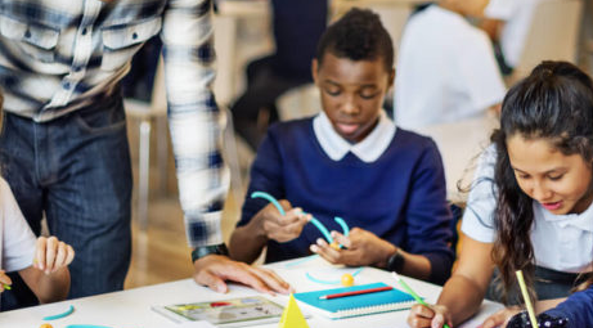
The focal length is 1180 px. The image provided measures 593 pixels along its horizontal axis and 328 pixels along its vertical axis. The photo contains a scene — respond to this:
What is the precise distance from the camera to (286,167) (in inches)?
104

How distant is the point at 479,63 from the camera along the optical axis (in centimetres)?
376

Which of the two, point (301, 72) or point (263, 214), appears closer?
point (263, 214)

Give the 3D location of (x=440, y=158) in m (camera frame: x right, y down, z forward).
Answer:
(0.32, -0.01, 2.60)

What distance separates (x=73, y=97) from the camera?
7.63ft

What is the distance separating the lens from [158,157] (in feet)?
18.5

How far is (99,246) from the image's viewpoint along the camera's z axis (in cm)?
246

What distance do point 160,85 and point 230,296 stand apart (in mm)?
2593

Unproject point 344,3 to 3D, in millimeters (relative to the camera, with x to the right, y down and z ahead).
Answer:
(239, -807, 5928)

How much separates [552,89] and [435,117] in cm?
175

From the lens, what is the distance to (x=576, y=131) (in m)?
2.01

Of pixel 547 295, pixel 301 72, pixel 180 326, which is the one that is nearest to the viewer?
pixel 180 326

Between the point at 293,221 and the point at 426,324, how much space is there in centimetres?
47

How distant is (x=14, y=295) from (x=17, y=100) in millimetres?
379

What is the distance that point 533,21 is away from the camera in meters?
5.21

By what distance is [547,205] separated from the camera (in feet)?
6.67

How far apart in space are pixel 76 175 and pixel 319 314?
2.27ft

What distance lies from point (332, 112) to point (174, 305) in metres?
0.73

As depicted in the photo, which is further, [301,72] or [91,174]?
[301,72]

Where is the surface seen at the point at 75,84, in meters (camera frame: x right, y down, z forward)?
(-0.43, -0.15, 2.31)

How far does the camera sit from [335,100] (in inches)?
101

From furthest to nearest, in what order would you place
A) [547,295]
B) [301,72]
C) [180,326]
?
[301,72]
[547,295]
[180,326]
